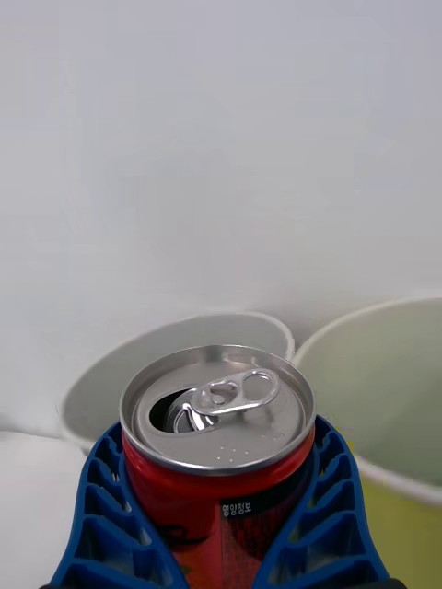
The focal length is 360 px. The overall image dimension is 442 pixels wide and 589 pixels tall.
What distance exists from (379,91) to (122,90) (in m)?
0.23

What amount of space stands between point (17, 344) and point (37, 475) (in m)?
0.22

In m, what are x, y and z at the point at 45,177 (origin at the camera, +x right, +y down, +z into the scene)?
(-0.204, -0.139, 0.421)

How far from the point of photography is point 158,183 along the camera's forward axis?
0.36m

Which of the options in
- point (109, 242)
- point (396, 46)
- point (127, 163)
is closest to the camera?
point (396, 46)

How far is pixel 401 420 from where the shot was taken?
0.30m

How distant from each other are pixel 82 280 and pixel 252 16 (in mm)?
334

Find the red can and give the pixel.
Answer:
(220, 451)

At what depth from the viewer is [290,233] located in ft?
1.05

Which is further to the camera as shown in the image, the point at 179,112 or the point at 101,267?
the point at 101,267

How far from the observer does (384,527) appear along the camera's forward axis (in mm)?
180

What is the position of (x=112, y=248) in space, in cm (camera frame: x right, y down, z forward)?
(-12.4, -5.4, 41.7)

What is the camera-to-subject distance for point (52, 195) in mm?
425

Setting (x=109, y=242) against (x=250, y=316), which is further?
(x=109, y=242)

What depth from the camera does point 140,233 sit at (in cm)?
39.2

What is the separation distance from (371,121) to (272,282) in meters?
0.15

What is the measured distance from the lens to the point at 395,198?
10.94 inches

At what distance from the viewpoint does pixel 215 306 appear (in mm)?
384
